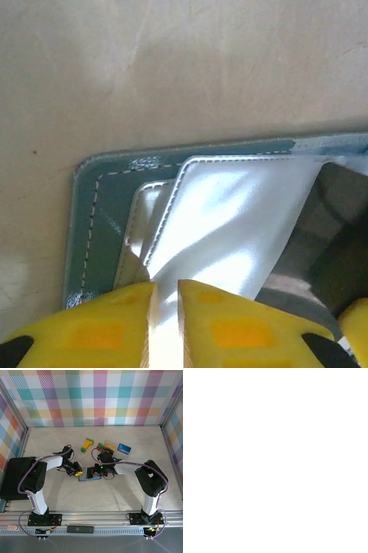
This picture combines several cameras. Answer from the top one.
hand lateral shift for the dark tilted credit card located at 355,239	65 millimeters right
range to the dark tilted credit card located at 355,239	119 millimeters
